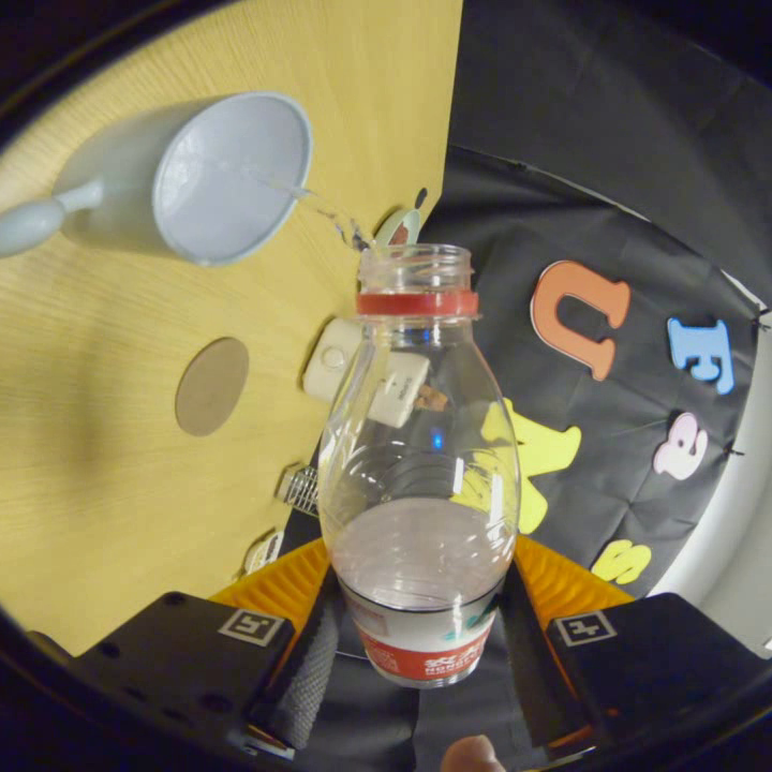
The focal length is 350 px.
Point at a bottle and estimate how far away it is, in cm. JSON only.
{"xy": [418, 473], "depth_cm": 8.9}
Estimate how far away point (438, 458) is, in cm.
8.9
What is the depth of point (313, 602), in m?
0.087
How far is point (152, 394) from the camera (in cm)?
22.6
